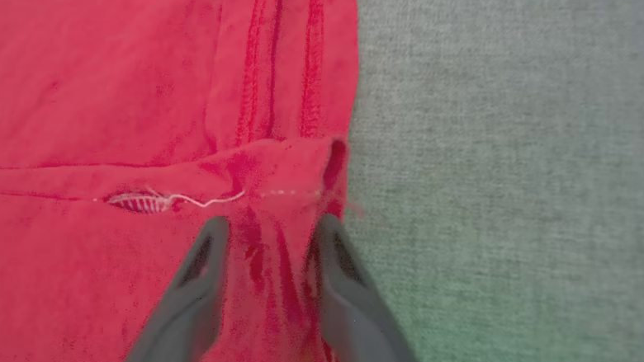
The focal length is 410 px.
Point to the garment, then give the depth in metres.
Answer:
(23, 74), 0.151 metres

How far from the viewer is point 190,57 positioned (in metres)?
0.141

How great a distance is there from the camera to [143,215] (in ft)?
0.395

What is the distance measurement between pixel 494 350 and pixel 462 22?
102 mm

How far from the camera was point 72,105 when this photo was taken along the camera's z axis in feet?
0.462

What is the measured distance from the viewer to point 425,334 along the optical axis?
0.367ft

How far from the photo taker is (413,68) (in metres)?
0.139

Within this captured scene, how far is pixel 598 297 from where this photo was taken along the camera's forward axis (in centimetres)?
11.2

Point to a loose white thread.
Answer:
(204, 205)

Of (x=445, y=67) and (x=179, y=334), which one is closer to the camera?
(x=179, y=334)

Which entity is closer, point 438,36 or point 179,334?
point 179,334

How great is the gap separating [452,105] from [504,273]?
5.1cm

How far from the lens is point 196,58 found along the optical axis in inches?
5.55

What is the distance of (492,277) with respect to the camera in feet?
0.377

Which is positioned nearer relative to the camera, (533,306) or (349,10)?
(533,306)

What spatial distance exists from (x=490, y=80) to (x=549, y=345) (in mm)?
76

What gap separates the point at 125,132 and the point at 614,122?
0.152m

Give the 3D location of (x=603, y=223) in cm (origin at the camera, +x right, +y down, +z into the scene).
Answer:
(7.3, 1.1, 11.7)

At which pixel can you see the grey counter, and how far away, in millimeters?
(558, 67), 135 millimeters

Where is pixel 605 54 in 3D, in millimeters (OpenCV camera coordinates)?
(87, -39, 135)
